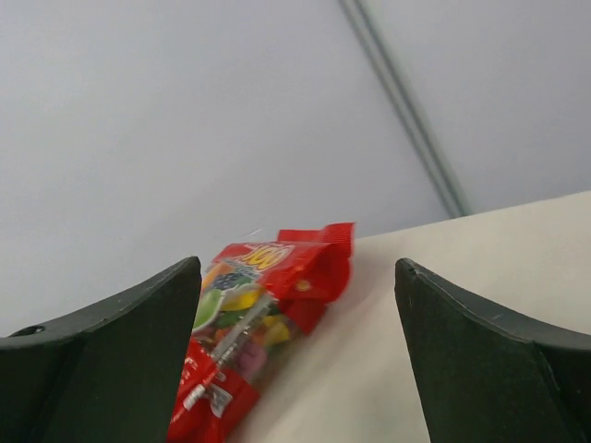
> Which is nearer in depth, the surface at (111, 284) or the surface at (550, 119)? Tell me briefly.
That's the surface at (550, 119).
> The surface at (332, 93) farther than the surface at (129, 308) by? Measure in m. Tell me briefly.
Something like 0.488 m.
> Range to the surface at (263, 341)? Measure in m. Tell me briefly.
It's roughly 0.238 m from the lens.
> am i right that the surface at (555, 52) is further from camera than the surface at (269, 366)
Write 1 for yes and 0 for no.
1
